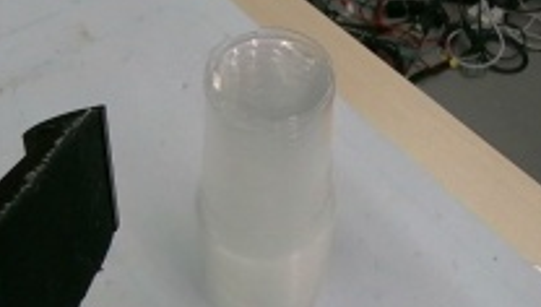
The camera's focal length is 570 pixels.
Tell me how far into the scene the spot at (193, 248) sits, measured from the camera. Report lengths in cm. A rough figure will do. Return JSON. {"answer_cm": 37}
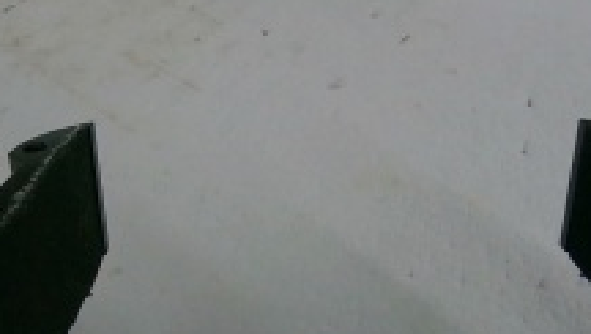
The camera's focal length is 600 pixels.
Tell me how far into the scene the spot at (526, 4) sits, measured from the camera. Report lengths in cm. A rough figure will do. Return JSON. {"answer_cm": 20}
